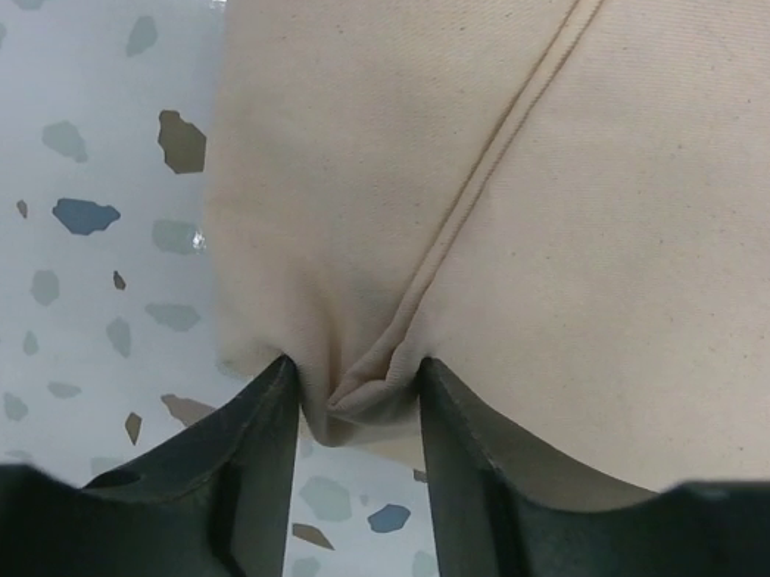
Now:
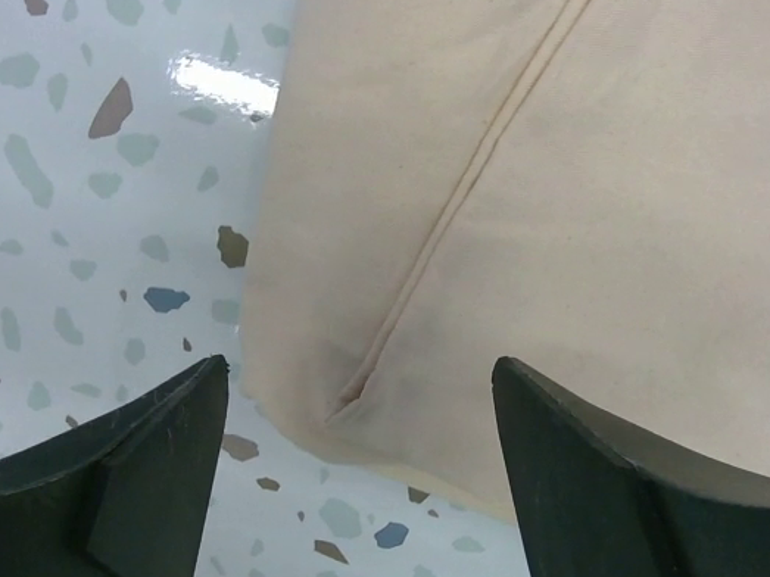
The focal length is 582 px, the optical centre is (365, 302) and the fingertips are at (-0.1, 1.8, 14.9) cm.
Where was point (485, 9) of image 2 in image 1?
out of view
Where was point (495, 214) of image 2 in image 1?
[589, 104]
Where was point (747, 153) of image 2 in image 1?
out of view
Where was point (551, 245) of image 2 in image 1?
[654, 156]
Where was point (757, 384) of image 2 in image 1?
out of view
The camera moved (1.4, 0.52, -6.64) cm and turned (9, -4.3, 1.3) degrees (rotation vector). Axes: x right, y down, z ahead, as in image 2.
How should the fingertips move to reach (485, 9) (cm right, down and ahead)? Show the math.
Same point in image 1: out of view, so can't triangulate
Estimated depth ≈ 17.0 cm
Right of the camera = (x - centre x) · depth / focal length = (485 - 365) · 17.0 / 582 = 3.5 cm
Down from the camera = (y - centre y) · depth / focal length = (9 - 302) · 17.0 / 582 = -8.6 cm
From the fingertips = (right, down, depth) - fingertips = (3.5, -8.6, 17.0) - (-0.1, 1.8, 14.9) = (3.6, -10.4, 2.1) cm
Between the fingers? no
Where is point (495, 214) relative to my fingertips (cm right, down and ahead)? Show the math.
Same point in image 1: (589, 104)
Lens distortion: small
With the camera's turn undone = (589, 104) rotated by (-9, 4.3, -1.3) degrees = (627, 192)
Parallax in x = 627 - 495 = 132 px
Pixels from centre = 627 - 365 = 262 px
Depth = (focal length · move right - pixels from centre · move ahead) / parallax = (582 · 1.4 - 262 · (-6.64)) / 132 = (814.8 - (-1739.68)) / 132 = 2554.48 / 132 = 19.4 cm
Right of the camera = (x - centre x) · depth / focal length = (495 - 365) · 19.4 / 582 = 4.3 cm
Down from the camera = (y - centre y) · depth / focal length = (214 - 302) · 19.4 / 582 = -2.9 cm
From the fingertips = (right, down, depth) - fingertips = (4.3, -2.9, 19.4) - (-0.1, 1.8, 14.9) = (4.4, -4.7, 4.5) cm
Between the fingers? no
